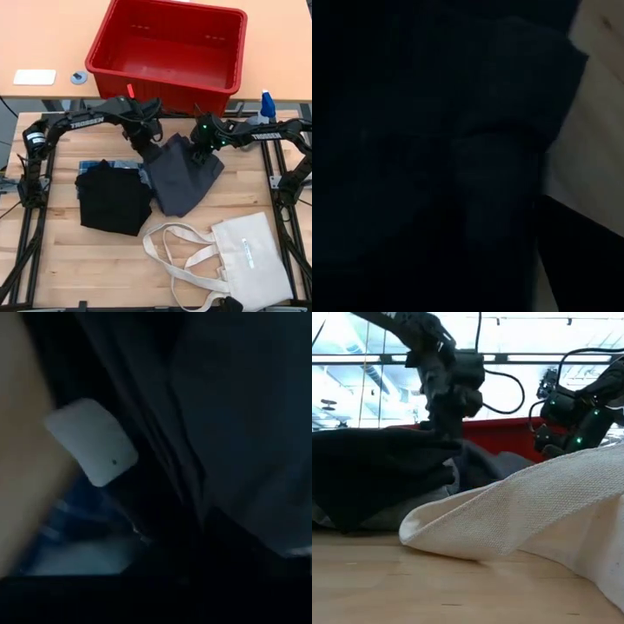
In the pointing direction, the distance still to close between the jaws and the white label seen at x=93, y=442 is 7.6 cm.
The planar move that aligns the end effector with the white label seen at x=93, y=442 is 6.4 cm to the left and 1.2 cm up.
